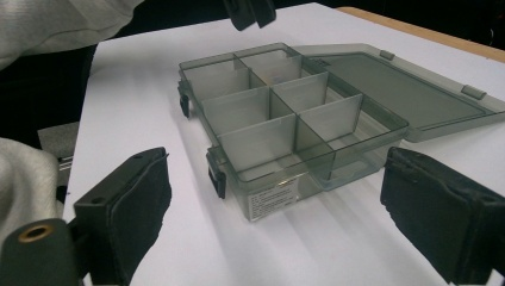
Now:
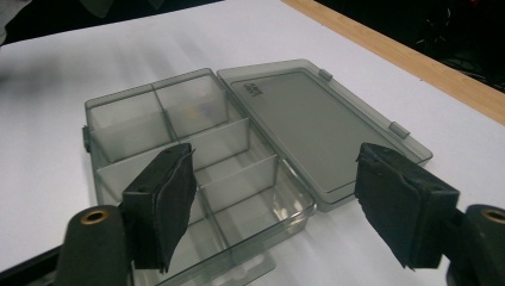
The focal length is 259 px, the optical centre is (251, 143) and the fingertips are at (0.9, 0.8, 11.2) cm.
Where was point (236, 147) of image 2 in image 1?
[313, 96]
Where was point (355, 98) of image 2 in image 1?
[421, 70]
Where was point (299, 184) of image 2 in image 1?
[388, 114]
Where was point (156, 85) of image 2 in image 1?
[238, 54]
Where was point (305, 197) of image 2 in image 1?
[395, 122]
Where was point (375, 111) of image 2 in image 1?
[445, 78]
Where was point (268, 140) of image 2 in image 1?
[347, 88]
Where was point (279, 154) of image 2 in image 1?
[363, 94]
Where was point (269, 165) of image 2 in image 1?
[354, 103]
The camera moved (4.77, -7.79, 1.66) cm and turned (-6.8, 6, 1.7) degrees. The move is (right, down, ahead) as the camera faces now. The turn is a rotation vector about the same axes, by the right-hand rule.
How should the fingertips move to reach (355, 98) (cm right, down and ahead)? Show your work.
In image 1: (421, 70)
Lens distortion: small
With the camera's turn undone = (421, 70) rotated by (6.8, -6, -1.7) degrees = (388, 37)
Parallax in y = 37 - 98 = -61 px
Pixels from centre = 37 - 143 = -106 px
Depth = (focal length * move down - pixels from centre * move ahead) / parallax = (259 * (-7.79) - (-106) * 1.66) / (-61) = (-2017.61 - (-175.96)) / (-61) = -1841.65 / (-61) = 30.2 cm
Right of the camera = (x - centre x) * depth / focal length = (355 - 251) * 30.2 / 259 = 12.1 cm
Down from the camera = (y - centre y) * depth / focal length = (98 - 143) * 30.2 / 259 = -5.2 cm
Offset = (right, down, depth) - fingertips = (12.1, -5.2, 30.2) - (0.9, 0.8, 11.2) = (11.2, -6.0, 19.0) cm
Would closing now pinch that exact spot? no
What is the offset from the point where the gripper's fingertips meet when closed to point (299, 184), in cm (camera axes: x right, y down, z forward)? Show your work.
In image 1: (388, 114)
Lens distortion: small
With the camera's turn undone = (388, 114) rotated by (6.8, -6, -1.7) degrees = (356, 81)
Parallax in y = 81 - 184 = -103 px
Pixels from centre = 81 - 143 = -62 px
Depth = (focal length * move down - pixels from centre * move ahead) / parallax = (259 * (-7.79) - (-62) * 1.66) / (-103) = (-2017.61 - (-102.92)) / (-103) = -1914.69 / (-103) = 18.6 cm
Right of the camera = (x - centre x) * depth / focal length = (299 - 251) * 18.6 / 259 = 3.4 cm
Down from the camera = (y - centre y) * depth / focal length = (184 - 143) * 18.6 / 259 = 2.9 cm
Offset = (right, down, depth) - fingertips = (3.4, 2.9, 18.6) - (0.9, 0.8, 11.2) = (2.5, 2.1, 7.4) cm
Would closing now pinch that exact spot? no
